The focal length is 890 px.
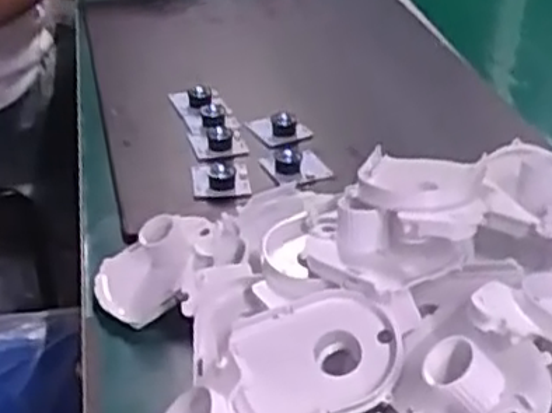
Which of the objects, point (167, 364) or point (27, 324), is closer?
point (167, 364)

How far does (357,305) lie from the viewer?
0.450m

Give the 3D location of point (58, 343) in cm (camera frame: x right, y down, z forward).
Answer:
(-18.5, 11.7, 75.0)

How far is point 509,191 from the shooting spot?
499mm

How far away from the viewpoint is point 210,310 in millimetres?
492

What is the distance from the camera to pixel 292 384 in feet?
1.463

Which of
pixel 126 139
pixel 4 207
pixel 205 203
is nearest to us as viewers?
pixel 205 203

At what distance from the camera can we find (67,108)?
45.95 inches

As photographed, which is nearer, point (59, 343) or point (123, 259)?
point (123, 259)

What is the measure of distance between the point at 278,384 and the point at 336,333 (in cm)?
3.9

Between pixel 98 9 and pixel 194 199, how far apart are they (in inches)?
16.81

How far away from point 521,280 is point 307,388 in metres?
0.117

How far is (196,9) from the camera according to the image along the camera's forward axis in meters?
0.987

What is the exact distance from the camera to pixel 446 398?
408 millimetres

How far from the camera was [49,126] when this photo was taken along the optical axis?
1.168 m

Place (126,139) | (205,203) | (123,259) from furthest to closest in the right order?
(126,139), (205,203), (123,259)

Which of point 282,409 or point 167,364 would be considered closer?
point 282,409

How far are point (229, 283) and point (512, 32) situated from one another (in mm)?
1325

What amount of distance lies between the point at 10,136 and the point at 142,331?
66.6 cm

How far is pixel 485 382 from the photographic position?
1.281ft

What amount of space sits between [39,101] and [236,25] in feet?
1.074

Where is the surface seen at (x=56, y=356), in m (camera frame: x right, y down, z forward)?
(-0.187, 0.128, 0.752)

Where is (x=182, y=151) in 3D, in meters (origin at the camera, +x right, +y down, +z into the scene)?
(-0.079, -0.046, 0.754)
